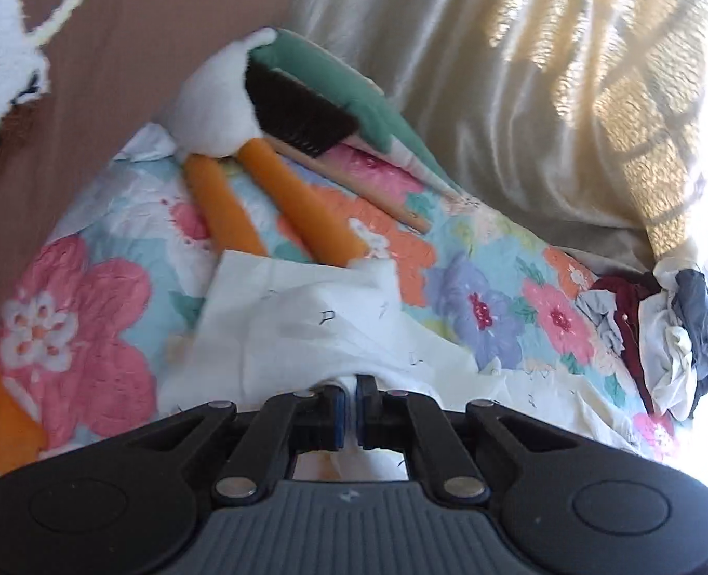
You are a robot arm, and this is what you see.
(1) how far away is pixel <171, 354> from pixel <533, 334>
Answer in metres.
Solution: The distance is about 0.425 m.
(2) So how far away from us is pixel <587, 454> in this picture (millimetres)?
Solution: It's roughly 64 mm from the lens.
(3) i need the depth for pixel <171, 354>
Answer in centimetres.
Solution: I'd say 20.7 cm.
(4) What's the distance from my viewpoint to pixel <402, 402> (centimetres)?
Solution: Roughly 9.8 cm.
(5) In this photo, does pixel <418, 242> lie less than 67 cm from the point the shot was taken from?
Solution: yes
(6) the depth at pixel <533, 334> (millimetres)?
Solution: I'd say 463 mm.
